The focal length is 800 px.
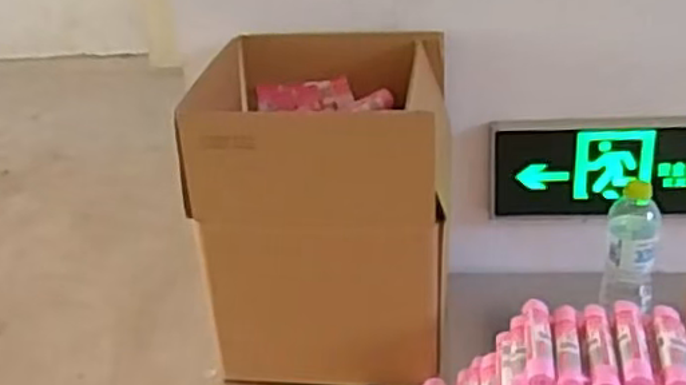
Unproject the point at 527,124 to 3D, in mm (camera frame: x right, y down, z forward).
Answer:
(269, -98, 1177)

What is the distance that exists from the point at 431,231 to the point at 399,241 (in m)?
0.038

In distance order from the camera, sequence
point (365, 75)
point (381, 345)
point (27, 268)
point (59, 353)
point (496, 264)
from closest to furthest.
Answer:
1. point (381, 345)
2. point (365, 75)
3. point (496, 264)
4. point (59, 353)
5. point (27, 268)

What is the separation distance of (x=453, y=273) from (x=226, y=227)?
18.05 inches

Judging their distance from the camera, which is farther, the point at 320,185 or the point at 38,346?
the point at 38,346

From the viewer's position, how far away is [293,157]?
887mm

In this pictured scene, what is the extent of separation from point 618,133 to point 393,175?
0.442 metres

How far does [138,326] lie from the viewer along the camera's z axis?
6.660 feet

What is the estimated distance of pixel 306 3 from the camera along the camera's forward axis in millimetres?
1118

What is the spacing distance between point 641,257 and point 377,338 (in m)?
0.363

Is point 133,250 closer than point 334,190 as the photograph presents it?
No

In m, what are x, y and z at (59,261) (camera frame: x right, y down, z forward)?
(-0.922, 0.224, 2.611)

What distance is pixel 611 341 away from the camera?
86.4 cm

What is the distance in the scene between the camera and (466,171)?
3.993 ft

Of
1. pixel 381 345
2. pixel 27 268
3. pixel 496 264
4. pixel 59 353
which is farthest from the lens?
pixel 27 268

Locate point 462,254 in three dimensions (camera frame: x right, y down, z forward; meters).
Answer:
(0.187, 0.098, 1.263)

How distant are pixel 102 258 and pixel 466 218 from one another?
1.756m

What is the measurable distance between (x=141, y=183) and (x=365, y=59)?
1.810 metres

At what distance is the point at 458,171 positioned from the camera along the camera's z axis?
121.7cm

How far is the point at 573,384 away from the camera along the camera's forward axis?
2.700 ft

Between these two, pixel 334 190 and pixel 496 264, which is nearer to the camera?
pixel 334 190

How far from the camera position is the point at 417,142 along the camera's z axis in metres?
0.869

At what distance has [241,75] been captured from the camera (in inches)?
45.61
